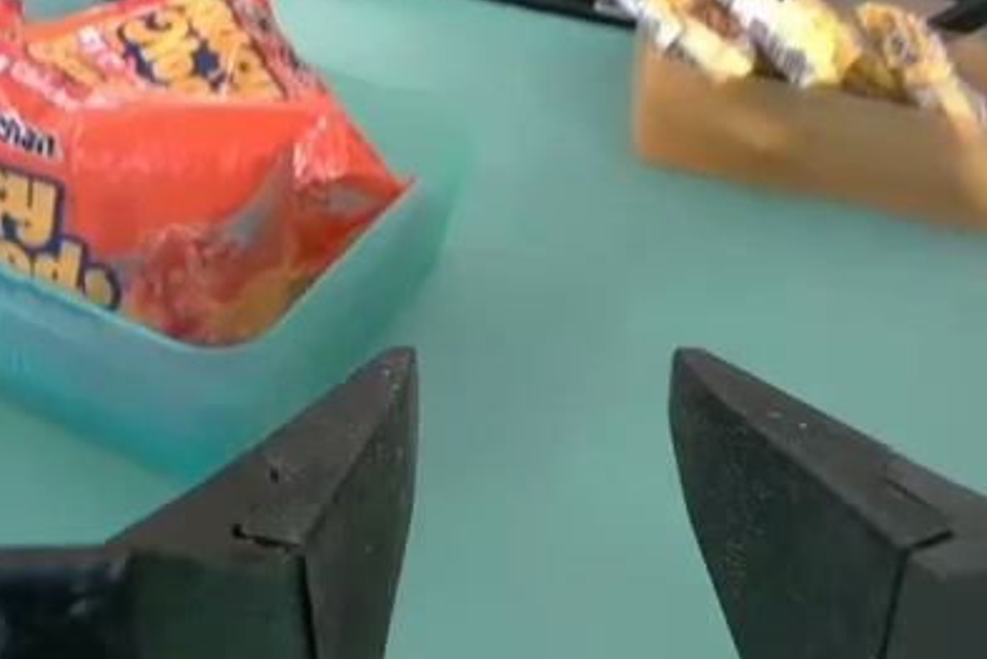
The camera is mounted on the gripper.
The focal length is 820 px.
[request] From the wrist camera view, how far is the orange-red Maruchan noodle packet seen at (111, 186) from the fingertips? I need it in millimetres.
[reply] Something like 165 mm.
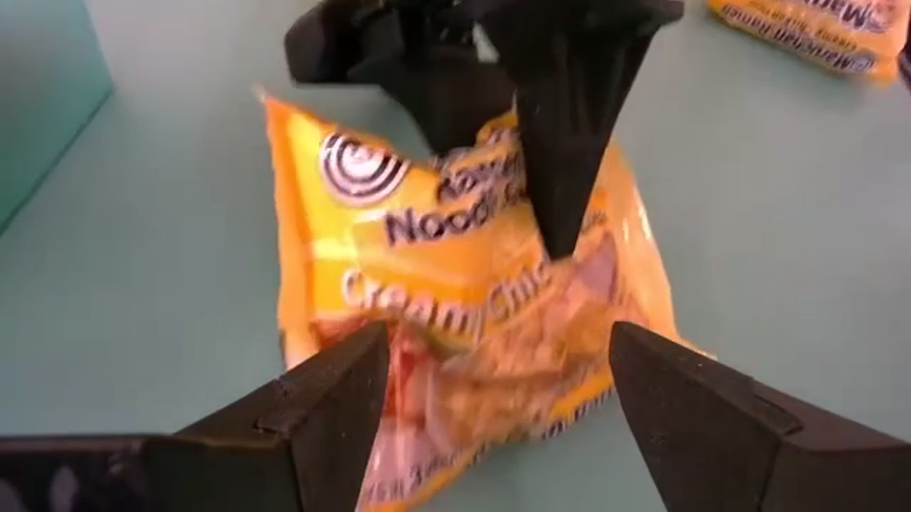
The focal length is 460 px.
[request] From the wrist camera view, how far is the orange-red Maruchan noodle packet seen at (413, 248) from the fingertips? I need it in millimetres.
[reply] Something like 30 mm.
